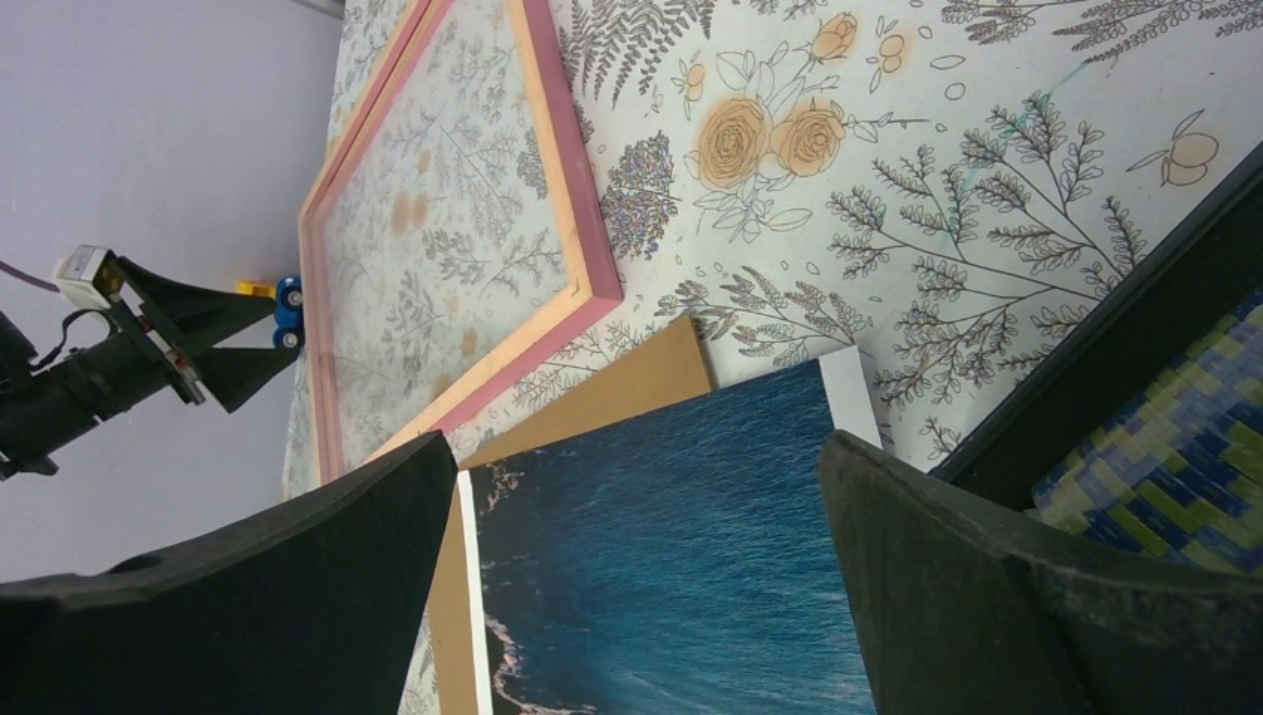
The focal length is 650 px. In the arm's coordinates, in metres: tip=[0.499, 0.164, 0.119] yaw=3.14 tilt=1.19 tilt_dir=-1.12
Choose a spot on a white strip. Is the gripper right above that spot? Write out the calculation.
White strip: pixel (843, 380)
Going straight down, the gripper lands at: (870, 440)
Offset right in the image: about -0.007 m
Offset up in the image: about 0.022 m
Image right, in the arm's axes = (cos(yaw), sin(yaw)) = (cos(3.14), sin(3.14)) = (-1.000, 0.002)
Image up, in the arm's axes = (-sin(yaw), cos(yaw)) = (-0.002, -1.000)
Move = offset right * image right + offset up * image up = -0.007 * (-1.000, 0.002) + 0.022 * (-0.002, -1.000) = (0.007, -0.022) m
Target = tip + move = (0.499, 0.164) + (0.007, -0.022) = (0.506, 0.142) m
Length of the move = sqrt(0.007^2 + (-0.022)^2) = 0.023 m
Lined up (within 0.02 m)? 0.023 >= 0.02, so no
